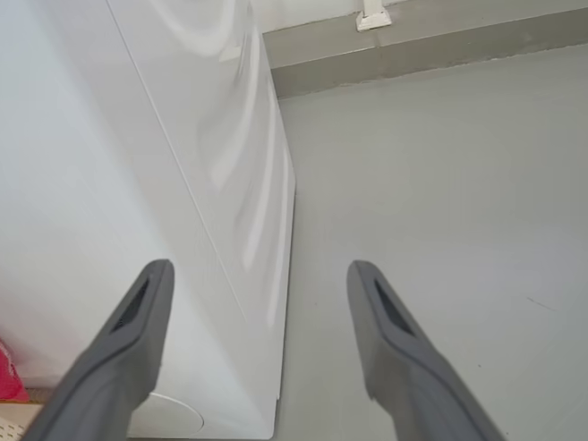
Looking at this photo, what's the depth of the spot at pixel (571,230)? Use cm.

53.6 centimetres

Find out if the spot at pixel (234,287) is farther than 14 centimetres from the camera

yes

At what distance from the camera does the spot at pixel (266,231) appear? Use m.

0.459 metres

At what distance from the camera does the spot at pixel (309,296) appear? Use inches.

21.3 inches

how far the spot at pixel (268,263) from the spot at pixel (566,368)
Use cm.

28.4 centimetres

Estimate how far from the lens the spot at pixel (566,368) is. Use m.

0.425 metres

